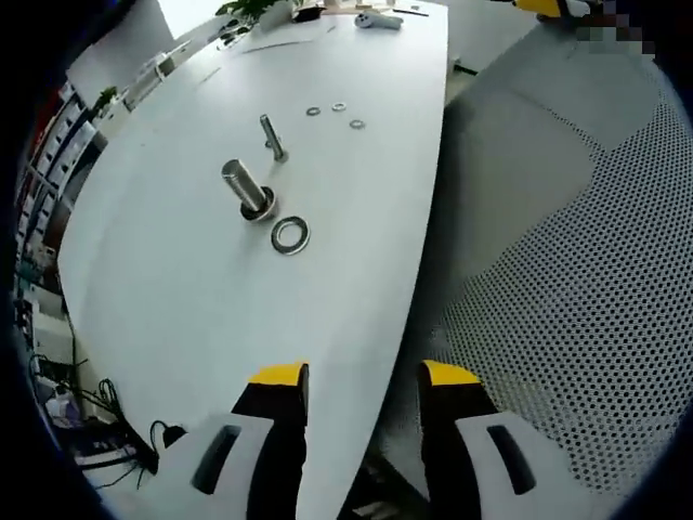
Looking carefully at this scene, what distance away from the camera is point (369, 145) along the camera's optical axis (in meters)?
0.222

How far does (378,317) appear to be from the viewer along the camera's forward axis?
0.171 meters

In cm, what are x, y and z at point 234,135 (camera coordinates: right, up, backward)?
(-17.1, 17.3, -24.3)

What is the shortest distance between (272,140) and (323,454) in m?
0.288

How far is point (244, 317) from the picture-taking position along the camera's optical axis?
0.570 ft

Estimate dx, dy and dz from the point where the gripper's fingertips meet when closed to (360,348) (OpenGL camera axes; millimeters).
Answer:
(3, -14, -41)

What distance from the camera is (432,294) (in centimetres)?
18.6

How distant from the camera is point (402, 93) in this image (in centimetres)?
25.4

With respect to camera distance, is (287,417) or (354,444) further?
(354,444)

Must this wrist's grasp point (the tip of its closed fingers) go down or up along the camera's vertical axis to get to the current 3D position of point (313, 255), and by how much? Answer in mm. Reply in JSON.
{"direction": "up", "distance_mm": 57}

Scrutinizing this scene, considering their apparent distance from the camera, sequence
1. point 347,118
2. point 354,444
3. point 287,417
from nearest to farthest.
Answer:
1. point 287,417
2. point 354,444
3. point 347,118

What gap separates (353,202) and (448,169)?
0.121m

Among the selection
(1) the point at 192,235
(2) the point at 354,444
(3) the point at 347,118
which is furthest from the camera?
(3) the point at 347,118

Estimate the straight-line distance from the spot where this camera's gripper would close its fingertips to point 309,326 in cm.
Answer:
5.9

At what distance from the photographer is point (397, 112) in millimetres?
240

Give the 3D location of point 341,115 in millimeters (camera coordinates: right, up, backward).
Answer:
(-23, 182, -241)

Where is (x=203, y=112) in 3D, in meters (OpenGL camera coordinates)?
(-0.290, 0.279, -0.279)

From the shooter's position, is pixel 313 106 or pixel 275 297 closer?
pixel 275 297

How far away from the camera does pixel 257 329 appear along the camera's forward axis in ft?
0.560

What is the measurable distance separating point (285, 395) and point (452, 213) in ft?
0.667

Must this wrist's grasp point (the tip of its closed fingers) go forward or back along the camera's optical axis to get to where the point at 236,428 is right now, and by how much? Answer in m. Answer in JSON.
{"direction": "back", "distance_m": 0.073}

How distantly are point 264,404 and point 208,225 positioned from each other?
0.205 metres

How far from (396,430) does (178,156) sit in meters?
0.445

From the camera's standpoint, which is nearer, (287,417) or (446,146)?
(287,417)

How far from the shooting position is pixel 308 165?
21.7 cm

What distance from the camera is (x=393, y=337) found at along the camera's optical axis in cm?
16.6

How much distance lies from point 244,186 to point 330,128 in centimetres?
13.7
